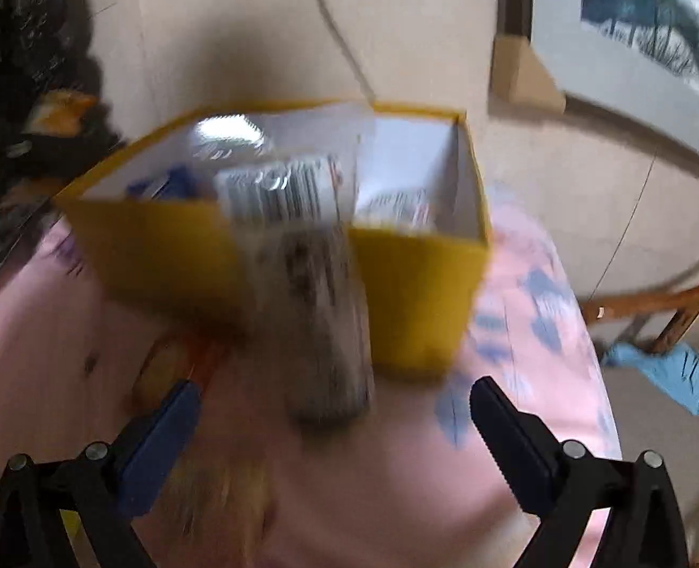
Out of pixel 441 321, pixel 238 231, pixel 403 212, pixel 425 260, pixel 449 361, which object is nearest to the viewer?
pixel 238 231

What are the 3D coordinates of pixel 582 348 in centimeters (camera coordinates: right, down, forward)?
(19.2, 5.2, 21.7)

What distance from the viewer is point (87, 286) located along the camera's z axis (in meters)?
0.276

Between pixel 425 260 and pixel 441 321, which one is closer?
pixel 425 260

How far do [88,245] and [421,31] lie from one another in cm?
40.9

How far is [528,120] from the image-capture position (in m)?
0.349

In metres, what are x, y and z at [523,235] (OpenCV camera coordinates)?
(0.193, -0.054, 0.325)

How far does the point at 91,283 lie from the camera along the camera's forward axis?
28.0 centimetres

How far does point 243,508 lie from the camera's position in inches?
5.14

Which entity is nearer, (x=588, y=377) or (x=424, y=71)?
(x=588, y=377)

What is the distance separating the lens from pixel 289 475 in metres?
0.163

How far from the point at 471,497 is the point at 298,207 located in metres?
0.176

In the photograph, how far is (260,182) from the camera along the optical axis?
0.093 meters

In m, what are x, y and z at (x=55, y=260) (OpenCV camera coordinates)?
(-0.403, -0.034, 0.315)

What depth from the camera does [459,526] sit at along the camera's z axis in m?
0.138

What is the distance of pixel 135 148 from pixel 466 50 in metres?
0.389

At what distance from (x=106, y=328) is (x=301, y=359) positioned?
22.9 cm

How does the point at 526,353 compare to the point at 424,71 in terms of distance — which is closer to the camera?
the point at 526,353

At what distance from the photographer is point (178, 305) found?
0.222 metres

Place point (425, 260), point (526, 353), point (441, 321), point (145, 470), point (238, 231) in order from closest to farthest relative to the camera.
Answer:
point (145, 470) → point (238, 231) → point (425, 260) → point (441, 321) → point (526, 353)

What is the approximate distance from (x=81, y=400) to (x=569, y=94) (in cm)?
58.7

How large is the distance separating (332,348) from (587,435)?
0.192 m

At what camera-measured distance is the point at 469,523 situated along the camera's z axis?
0.138 m
